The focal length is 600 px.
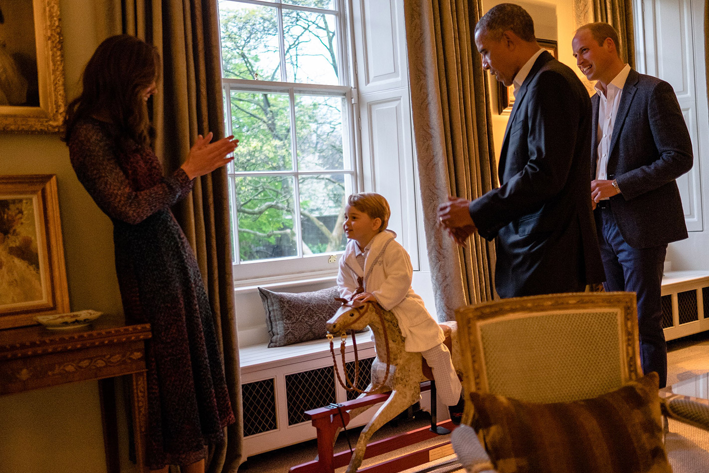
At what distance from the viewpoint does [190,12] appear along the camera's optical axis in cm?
256

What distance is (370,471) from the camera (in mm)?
2161

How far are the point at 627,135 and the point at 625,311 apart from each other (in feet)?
4.87

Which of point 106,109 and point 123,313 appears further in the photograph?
point 123,313

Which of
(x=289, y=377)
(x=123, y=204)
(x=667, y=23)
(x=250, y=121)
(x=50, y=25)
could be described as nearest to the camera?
(x=123, y=204)

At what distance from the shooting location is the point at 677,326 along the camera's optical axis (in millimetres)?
4436

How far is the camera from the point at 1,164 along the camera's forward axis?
2310 millimetres

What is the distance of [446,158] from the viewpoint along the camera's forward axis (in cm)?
330

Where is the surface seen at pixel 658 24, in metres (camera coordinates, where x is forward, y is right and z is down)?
(5.17, 2.64, -1.84)

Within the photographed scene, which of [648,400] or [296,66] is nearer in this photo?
[648,400]

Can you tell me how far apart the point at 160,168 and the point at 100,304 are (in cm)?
74

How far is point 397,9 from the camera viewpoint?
3.46 metres

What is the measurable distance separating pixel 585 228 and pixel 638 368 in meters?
0.49

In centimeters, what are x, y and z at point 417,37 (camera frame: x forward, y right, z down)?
(333, 35, -111)

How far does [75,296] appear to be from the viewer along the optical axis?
2.44 meters

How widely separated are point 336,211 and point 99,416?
1730mm

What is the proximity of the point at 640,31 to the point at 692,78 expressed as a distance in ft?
2.03

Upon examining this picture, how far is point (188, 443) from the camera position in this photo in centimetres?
196

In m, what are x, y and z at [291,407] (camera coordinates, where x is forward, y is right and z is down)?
(2.83, -0.30, 0.81)

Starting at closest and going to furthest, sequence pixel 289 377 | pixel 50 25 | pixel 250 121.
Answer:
pixel 50 25, pixel 289 377, pixel 250 121

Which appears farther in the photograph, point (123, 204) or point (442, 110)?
point (442, 110)

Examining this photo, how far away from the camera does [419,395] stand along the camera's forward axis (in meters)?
2.25

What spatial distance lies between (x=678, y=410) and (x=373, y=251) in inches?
45.5
